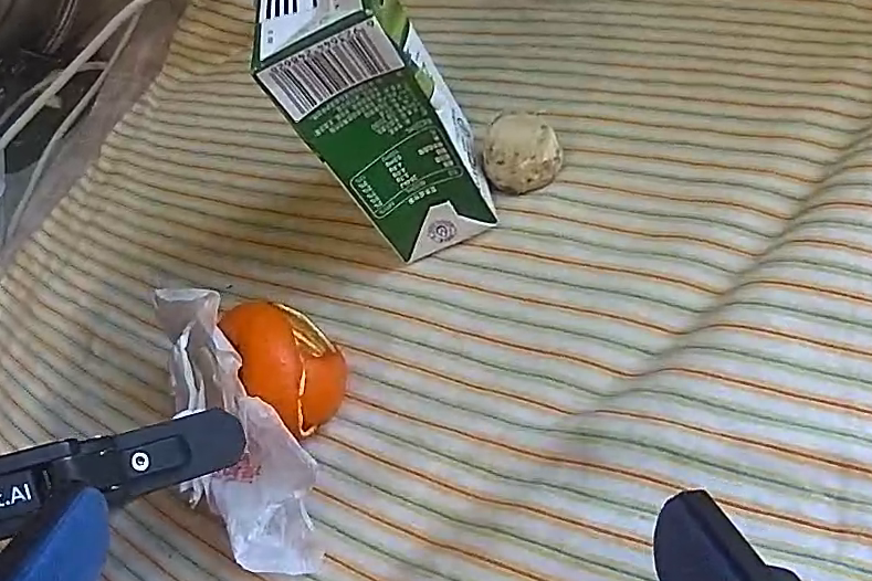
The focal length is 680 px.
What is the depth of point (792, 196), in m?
0.20
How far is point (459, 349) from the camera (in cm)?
23.1
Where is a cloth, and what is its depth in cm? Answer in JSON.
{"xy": [812, 297], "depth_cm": 17.6}
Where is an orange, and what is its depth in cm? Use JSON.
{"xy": [284, 369], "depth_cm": 21.3}
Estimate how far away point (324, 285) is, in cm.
27.3
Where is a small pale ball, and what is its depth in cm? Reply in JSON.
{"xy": [525, 154], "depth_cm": 24.6}
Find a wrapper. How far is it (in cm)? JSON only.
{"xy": [249, 463], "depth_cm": 20.4}
